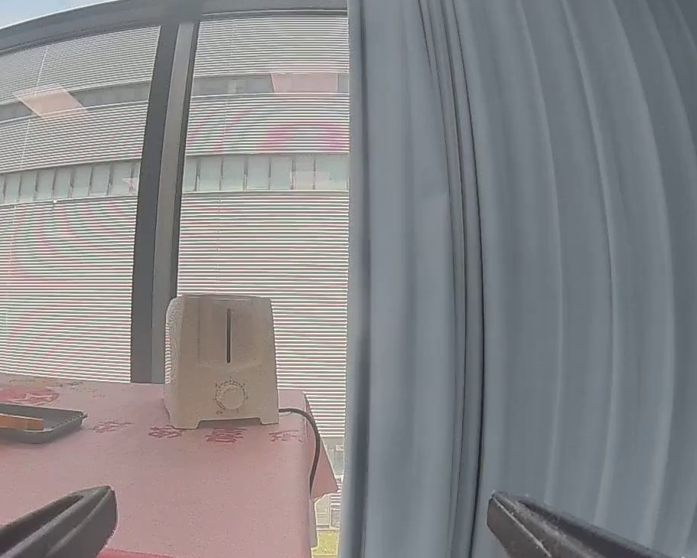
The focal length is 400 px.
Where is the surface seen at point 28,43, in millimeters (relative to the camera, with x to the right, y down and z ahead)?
(-1222, -957, 1126)

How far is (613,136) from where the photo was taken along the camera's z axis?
1.065 meters

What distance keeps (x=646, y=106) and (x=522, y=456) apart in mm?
1129

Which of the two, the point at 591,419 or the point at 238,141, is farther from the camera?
the point at 238,141

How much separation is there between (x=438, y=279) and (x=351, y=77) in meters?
0.578

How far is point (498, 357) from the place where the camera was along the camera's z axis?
92.6 centimetres

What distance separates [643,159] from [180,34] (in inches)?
58.83

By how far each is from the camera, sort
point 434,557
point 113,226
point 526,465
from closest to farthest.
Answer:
point 434,557, point 526,465, point 113,226

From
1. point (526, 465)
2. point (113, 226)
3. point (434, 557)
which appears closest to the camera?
point (434, 557)

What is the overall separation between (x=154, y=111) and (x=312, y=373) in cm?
91.7

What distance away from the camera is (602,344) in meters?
0.991

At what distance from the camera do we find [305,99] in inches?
47.66

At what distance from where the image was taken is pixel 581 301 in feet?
3.270

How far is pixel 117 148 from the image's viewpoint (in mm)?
1128

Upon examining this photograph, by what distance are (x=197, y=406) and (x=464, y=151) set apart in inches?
33.29

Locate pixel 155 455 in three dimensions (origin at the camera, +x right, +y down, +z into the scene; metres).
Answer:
(-0.179, 0.166, 0.325)

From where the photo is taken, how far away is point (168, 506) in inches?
8.94

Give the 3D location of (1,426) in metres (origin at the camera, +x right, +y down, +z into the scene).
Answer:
(-0.340, 0.144, 0.287)

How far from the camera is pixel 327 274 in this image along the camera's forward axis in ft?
3.814

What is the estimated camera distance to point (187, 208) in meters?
1.146

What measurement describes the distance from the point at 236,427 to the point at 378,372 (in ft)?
1.579

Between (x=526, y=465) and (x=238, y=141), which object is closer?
(x=526, y=465)

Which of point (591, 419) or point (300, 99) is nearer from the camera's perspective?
point (591, 419)
